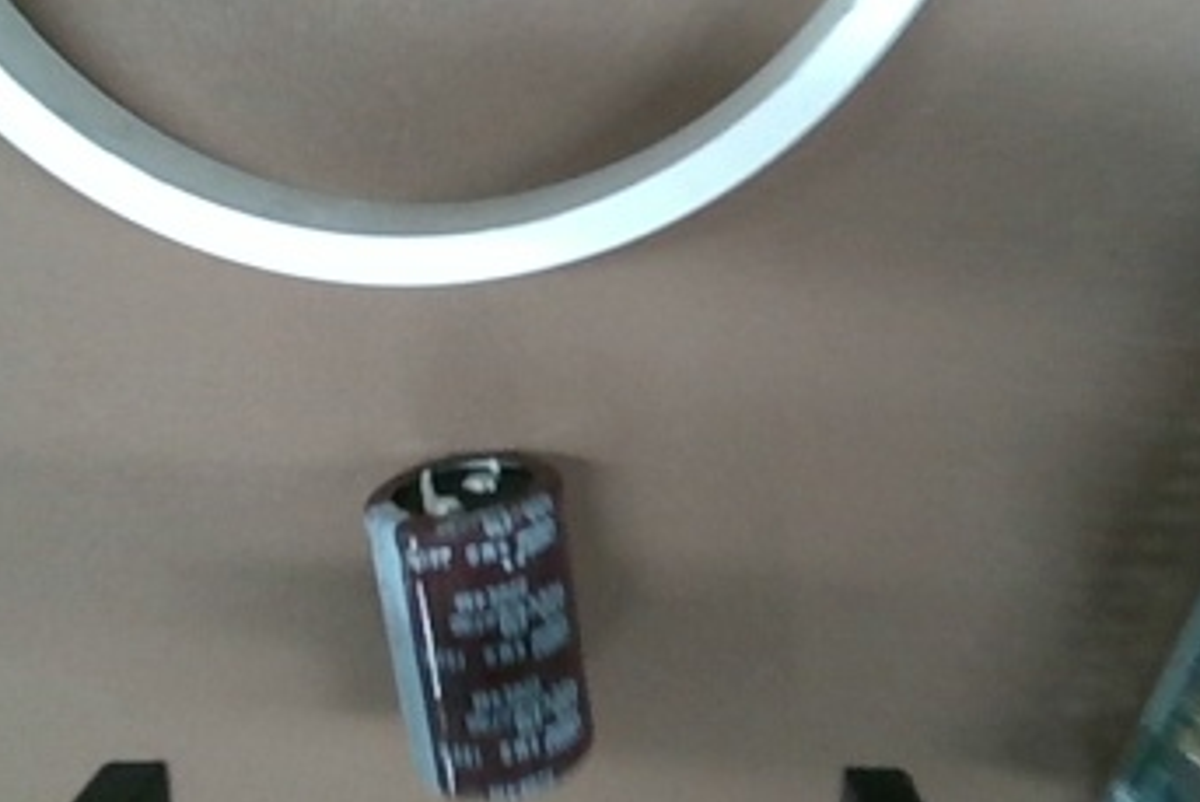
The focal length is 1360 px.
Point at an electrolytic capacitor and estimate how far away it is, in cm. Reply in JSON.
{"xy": [481, 621], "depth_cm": 20.0}
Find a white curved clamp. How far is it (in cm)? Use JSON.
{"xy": [404, 243], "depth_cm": 18.7}
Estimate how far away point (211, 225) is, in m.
0.186
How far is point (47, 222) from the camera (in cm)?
20.9
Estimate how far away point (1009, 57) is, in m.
0.201
